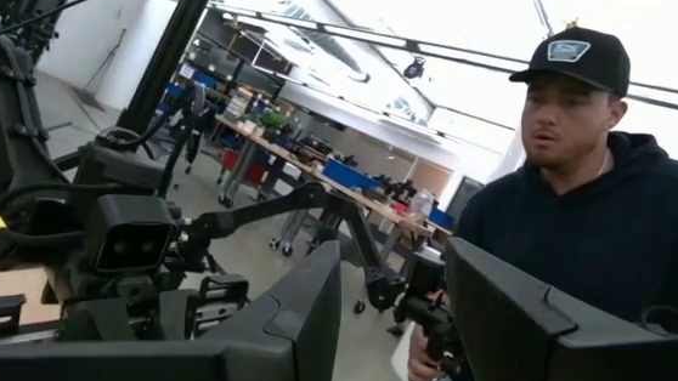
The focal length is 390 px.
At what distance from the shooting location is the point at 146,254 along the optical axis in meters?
0.290

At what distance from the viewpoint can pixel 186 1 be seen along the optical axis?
0.689m

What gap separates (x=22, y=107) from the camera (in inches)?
15.47

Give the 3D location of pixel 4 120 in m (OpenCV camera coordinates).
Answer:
(-0.312, -0.065, 0.374)

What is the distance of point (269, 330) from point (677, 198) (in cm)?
69.8

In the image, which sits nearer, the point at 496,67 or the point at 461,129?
the point at 496,67

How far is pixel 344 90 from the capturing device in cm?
557.0

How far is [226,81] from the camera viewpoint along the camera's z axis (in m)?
5.319

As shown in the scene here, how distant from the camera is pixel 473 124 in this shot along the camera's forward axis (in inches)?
209.55

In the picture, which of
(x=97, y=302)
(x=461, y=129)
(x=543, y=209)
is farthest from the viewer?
(x=461, y=129)

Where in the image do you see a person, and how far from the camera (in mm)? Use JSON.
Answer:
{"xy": [593, 204], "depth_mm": 607}

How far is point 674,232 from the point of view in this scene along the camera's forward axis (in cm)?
53.3

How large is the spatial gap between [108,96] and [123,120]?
210.41 inches

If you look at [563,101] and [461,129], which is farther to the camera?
[461,129]

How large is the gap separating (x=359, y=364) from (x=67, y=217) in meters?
2.612

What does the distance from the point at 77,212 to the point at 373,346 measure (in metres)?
2.972

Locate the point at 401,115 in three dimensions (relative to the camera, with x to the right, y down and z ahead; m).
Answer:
(0.881, -1.050, 5.484)

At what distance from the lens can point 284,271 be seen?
3.661 metres
